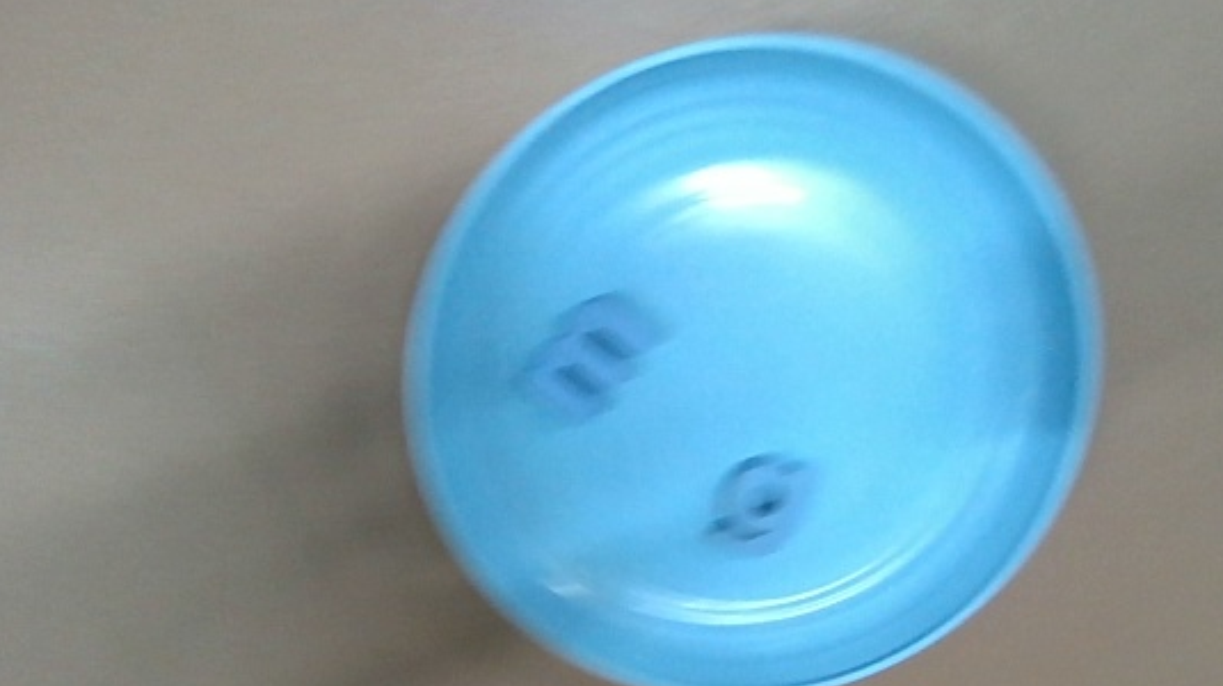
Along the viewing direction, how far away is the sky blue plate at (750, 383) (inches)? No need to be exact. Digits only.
11

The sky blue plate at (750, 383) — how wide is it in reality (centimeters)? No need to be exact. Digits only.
20

